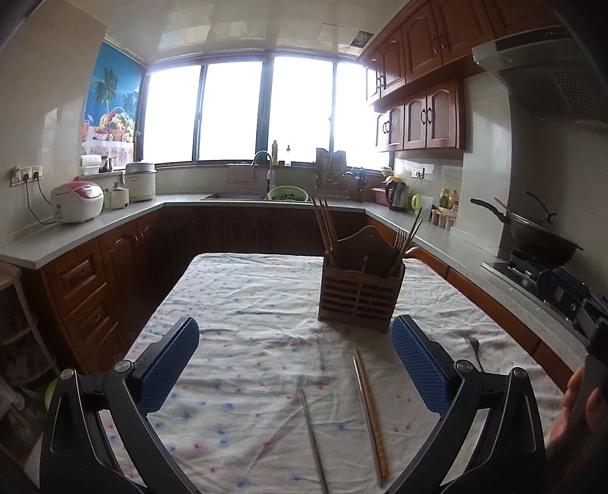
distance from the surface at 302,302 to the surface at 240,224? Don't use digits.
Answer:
One hundred fifteen centimetres.
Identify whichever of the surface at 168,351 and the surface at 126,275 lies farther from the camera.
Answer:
The surface at 126,275.
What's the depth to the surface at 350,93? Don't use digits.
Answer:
One hundred ninety-six centimetres.
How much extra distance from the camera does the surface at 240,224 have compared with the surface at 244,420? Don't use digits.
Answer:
One hundred thirty-two centimetres.
